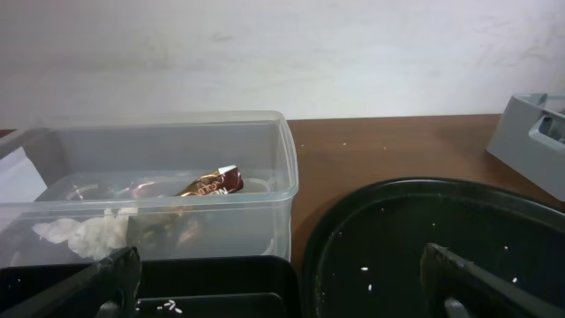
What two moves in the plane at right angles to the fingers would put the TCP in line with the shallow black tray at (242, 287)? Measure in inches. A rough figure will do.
1 inch left, 6 inches down

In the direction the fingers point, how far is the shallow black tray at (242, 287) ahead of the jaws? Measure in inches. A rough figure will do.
5 inches

